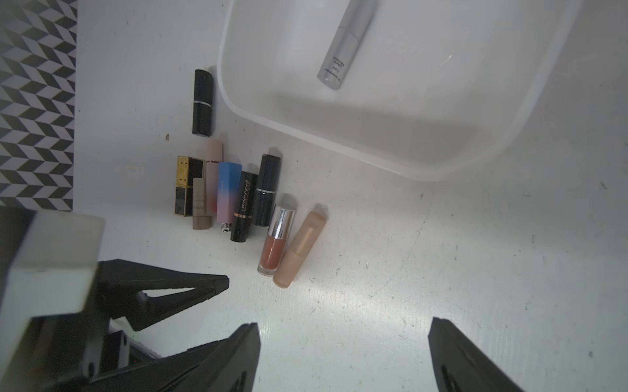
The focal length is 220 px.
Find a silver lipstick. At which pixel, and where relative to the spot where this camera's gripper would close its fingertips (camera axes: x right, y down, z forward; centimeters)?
[347,44], offset (1.1, -19.1, 11.0)

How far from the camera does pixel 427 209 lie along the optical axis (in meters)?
0.19

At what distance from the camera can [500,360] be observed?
17.2 cm

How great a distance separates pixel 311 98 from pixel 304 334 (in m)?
0.24

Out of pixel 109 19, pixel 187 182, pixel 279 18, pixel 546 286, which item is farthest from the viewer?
pixel 109 19

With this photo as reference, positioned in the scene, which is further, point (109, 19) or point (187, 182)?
point (109, 19)

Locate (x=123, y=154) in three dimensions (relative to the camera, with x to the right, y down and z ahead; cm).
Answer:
(-35.7, -8.1, 37.8)

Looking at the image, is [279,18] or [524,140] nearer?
[524,140]

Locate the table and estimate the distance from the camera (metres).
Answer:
(442, 254), 0.187 metres

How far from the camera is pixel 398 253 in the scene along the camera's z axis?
0.20m

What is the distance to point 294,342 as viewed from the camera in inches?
9.67

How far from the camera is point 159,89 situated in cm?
33.9

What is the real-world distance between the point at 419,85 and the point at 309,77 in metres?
0.11

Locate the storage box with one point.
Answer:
[339, 149]

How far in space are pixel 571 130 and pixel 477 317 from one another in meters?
0.15

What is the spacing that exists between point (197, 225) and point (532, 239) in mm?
341

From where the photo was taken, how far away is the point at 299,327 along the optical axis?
0.797 feet

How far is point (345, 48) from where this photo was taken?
0.20 meters

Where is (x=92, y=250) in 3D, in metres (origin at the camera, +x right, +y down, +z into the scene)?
(-0.102, 0.018, 0.093)

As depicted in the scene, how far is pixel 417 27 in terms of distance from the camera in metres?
0.19
